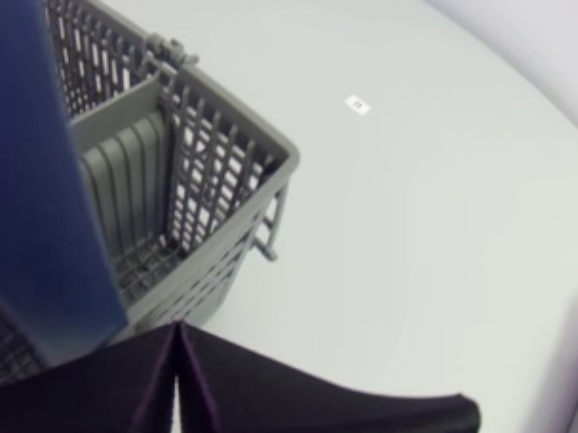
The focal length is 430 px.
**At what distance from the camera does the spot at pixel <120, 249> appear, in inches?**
About 8 inches

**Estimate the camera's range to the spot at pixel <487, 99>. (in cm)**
About 39 centimeters

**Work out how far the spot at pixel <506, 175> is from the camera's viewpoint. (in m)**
About 0.34 meters

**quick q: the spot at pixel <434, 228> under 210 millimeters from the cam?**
No

